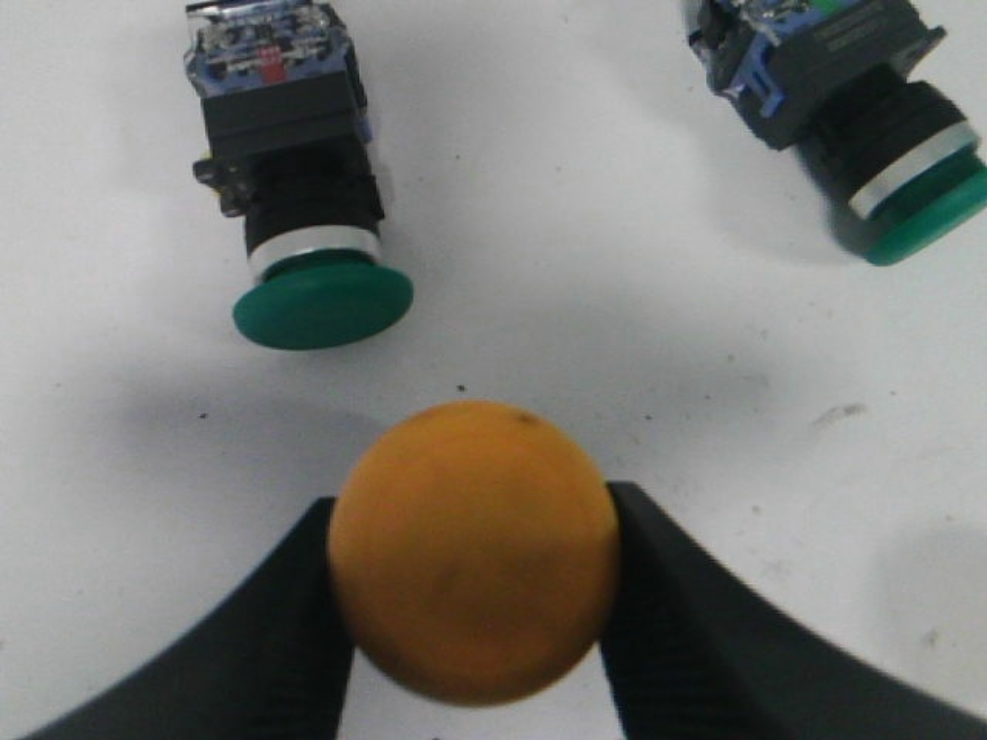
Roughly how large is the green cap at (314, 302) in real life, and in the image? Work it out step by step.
Physical size ~ 3.7 cm
Endpoints: (233, 313), (412, 289)
Apparent size = sqrt((412 - 233)**2 + (313 - 289)**2) = 181 px
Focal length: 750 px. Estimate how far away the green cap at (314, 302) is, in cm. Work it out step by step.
Distance = focal length * physical size / apparent size = 750 * 3.7 / 181 = 15.3 cm
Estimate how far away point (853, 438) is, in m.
0.183
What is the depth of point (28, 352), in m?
0.178
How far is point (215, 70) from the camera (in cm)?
16.5
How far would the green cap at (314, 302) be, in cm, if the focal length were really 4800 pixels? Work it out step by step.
Distance = focal length * physical size / apparent size = 4800 * 3.7 / 181 = 98.1 cm
